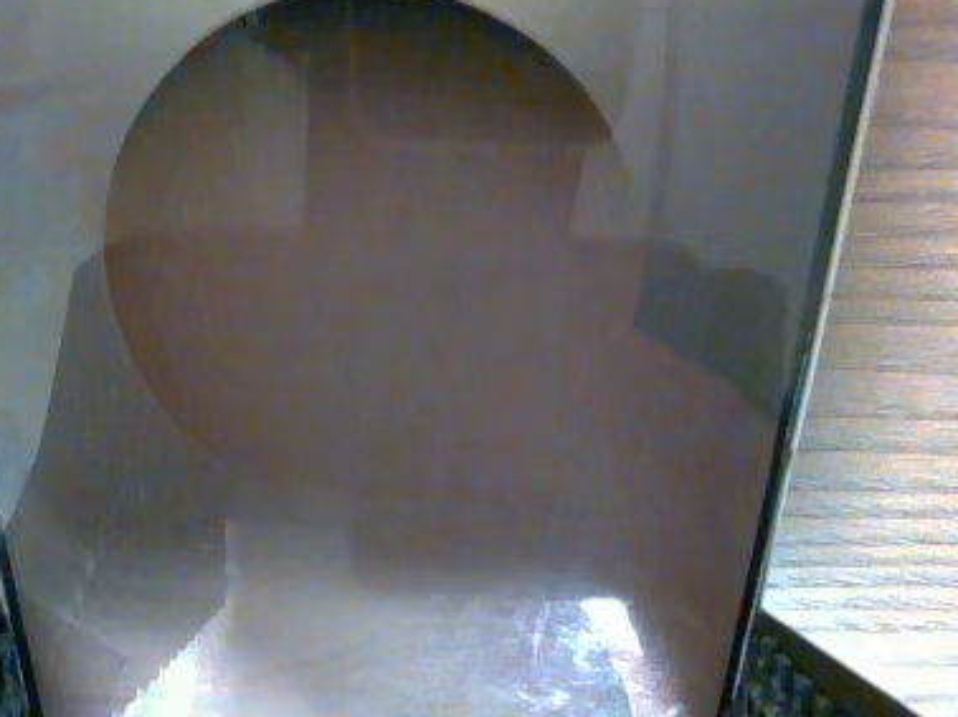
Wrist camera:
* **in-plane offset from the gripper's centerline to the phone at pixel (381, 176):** 0.000 m to the left and 0.055 m up.
